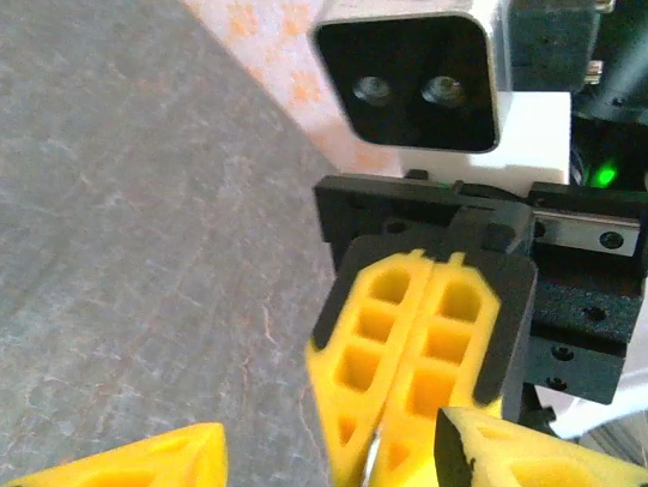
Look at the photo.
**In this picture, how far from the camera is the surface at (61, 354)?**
~32.9 centimeters.

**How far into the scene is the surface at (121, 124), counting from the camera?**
~49.2 centimeters.

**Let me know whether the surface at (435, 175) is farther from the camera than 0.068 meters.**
Yes.

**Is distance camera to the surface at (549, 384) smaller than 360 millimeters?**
Yes.

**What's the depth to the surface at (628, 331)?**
~13.5 centimeters.

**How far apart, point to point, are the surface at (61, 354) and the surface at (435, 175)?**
~29.9 centimeters.

